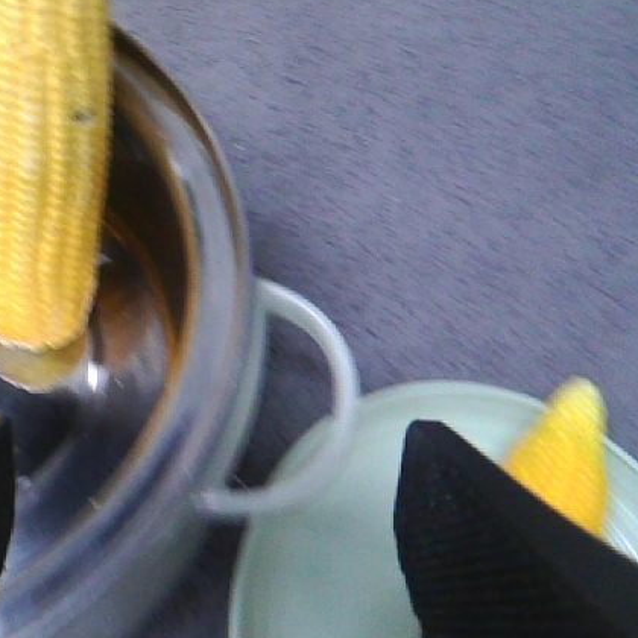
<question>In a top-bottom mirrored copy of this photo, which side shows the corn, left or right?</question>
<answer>left</answer>
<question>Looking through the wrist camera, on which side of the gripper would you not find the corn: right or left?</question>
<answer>right</answer>
